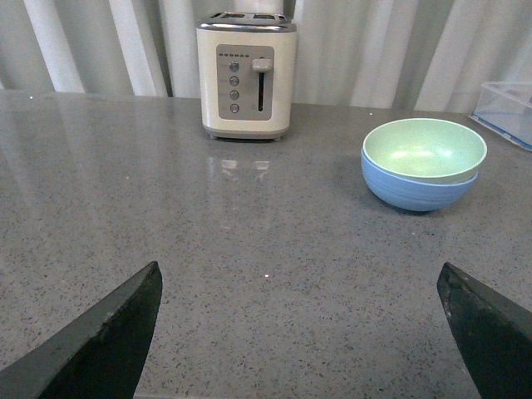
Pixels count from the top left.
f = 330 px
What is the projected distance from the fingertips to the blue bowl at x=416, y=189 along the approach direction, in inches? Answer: 9.7 inches
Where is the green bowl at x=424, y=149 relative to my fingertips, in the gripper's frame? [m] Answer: Right by 0.213 metres, down by 0.094 metres, forward by 0.359 metres
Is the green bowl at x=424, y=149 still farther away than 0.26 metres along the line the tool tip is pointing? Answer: Yes
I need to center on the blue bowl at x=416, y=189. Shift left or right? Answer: Right
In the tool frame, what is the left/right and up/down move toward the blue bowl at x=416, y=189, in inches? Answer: Right by 6.2 inches, down by 3.9 inches
